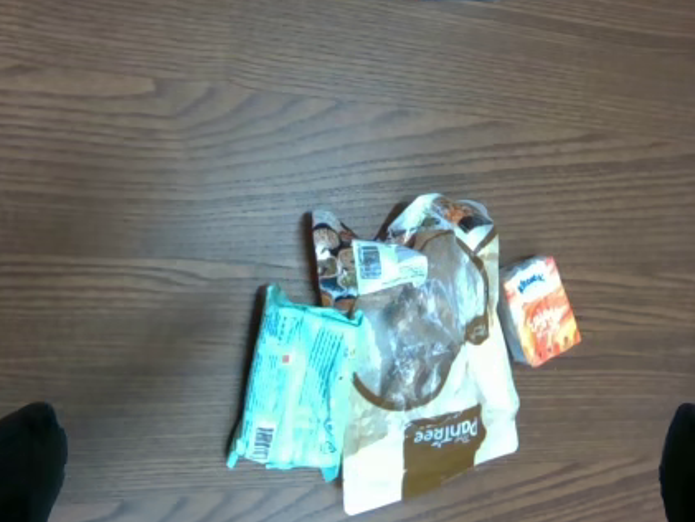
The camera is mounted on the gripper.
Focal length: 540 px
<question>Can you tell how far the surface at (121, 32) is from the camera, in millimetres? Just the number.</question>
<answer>350</answer>
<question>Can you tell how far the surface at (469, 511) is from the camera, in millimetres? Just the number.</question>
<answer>432</answer>
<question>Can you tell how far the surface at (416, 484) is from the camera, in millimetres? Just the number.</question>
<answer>399</answer>
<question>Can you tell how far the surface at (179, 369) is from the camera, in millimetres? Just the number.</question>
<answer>365</answer>
